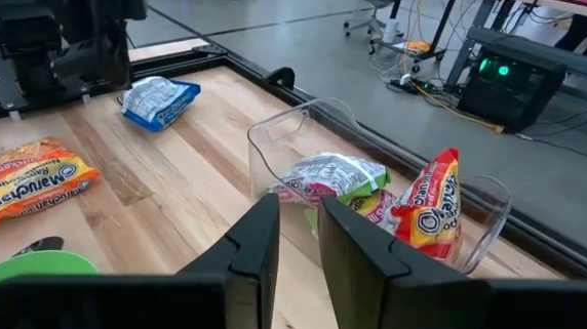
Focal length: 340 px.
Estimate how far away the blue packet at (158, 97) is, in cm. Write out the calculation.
True span: about 8.3 cm
Endpoints: (141, 80), (177, 116)
Span in the image = sqrt((177 - 141)^2 + (116 - 80)^2) = 51 px
Depth = focal length * true span / span in the image = 340 * 8.3 / 51 = 55.3 cm
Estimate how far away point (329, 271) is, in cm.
9.1
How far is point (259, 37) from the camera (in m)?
3.605
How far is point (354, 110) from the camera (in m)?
2.530
